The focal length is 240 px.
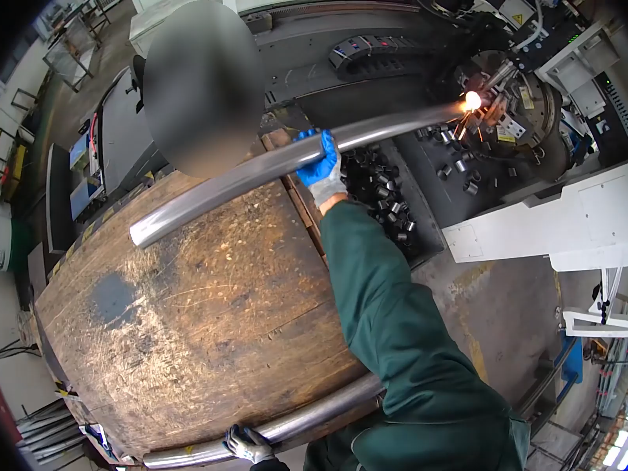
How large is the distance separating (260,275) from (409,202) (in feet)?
3.285

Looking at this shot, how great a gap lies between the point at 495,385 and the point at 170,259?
235.3 centimetres

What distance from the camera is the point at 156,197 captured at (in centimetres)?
52.1

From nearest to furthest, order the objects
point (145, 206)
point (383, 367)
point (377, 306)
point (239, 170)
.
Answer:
1. point (383, 367)
2. point (377, 306)
3. point (239, 170)
4. point (145, 206)

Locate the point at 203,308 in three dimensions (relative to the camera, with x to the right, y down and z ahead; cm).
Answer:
(-27.3, 17.3, 52.5)

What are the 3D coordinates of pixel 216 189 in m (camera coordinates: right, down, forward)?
(-0.183, -0.086, 0.421)

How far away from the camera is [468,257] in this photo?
1.006 meters

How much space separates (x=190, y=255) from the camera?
20.85 inches

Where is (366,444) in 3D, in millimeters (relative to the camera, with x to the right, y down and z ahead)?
(58, 245, 198)

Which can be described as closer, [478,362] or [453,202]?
[453,202]

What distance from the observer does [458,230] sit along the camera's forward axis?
1.024 meters

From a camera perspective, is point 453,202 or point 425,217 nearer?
point 453,202

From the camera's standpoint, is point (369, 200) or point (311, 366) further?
point (369, 200)

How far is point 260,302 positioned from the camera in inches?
21.40

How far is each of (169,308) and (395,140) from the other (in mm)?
1230

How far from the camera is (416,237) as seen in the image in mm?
1276

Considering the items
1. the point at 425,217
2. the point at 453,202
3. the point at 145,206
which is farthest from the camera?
the point at 425,217

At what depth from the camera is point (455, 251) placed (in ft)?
3.581

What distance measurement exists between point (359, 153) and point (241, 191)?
1027 mm

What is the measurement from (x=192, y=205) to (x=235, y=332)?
320 mm

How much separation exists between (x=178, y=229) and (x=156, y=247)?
82 mm

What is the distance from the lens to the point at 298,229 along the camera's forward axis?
56.6 cm

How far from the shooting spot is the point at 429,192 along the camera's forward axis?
42.46 inches
